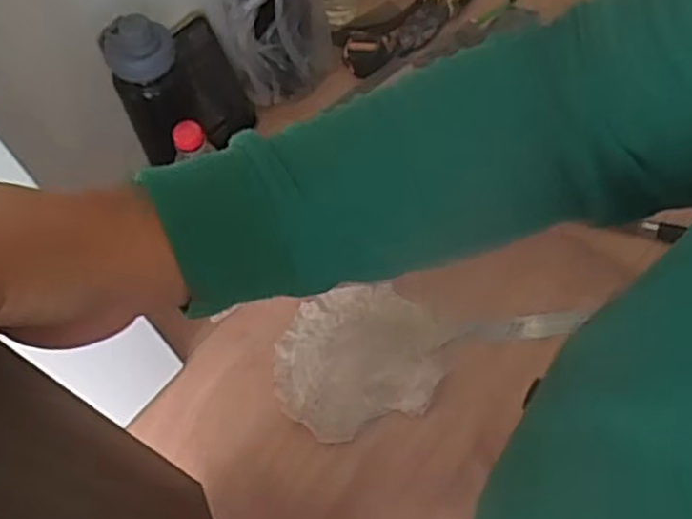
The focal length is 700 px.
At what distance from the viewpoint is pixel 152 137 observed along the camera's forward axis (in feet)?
2.62

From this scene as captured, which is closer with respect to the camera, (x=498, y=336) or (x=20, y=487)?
(x=20, y=487)

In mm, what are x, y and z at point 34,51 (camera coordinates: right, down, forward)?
(-310, -205, 698)

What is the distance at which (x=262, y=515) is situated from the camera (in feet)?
2.22

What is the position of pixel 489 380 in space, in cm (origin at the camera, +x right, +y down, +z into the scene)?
(15.0, 12.8, 72.8)

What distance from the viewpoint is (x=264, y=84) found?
2.987 feet

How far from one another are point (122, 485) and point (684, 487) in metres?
0.36

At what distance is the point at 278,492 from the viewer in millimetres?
689

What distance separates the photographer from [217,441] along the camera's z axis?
2.389 ft

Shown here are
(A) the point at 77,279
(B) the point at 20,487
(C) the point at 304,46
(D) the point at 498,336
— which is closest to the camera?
(A) the point at 77,279

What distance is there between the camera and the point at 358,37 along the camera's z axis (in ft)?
3.17

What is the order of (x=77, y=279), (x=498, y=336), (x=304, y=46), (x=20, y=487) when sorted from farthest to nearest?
(x=304, y=46) → (x=498, y=336) → (x=20, y=487) → (x=77, y=279)

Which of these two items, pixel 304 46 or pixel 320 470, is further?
pixel 304 46

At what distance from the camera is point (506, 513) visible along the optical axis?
322 millimetres

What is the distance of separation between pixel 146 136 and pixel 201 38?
148mm

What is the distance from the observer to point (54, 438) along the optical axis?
0.38 metres

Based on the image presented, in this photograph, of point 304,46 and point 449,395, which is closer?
point 449,395

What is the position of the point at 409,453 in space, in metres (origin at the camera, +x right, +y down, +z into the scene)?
(0.063, 0.197, 0.695)

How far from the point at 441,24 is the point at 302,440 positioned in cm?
61.3

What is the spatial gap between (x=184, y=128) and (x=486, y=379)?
0.41 metres

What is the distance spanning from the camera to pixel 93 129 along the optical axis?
0.77 metres

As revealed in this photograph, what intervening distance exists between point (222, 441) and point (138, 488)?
9.75 inches

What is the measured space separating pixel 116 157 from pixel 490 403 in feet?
1.62
